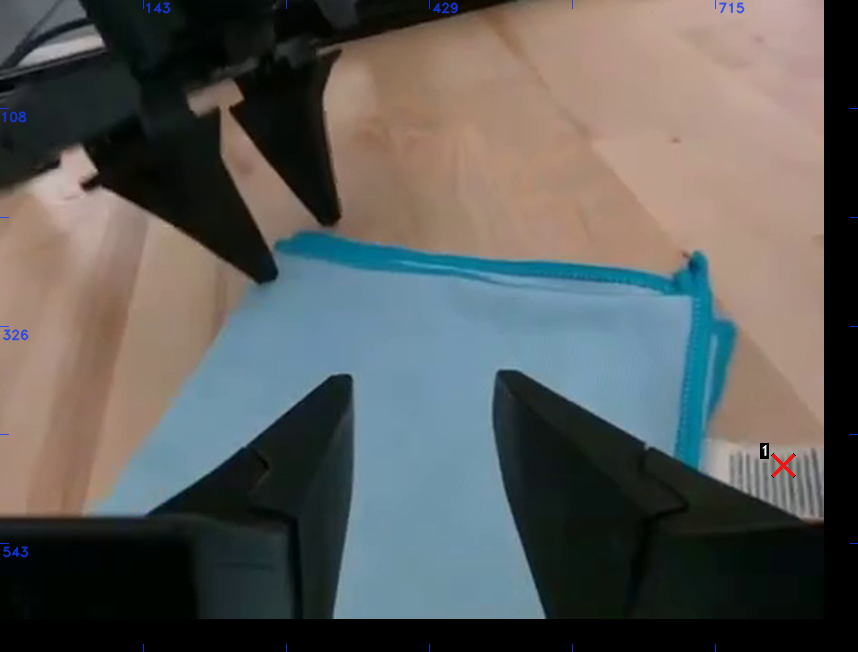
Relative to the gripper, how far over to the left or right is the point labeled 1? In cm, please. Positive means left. -10.8
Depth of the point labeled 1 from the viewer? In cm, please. 16.5
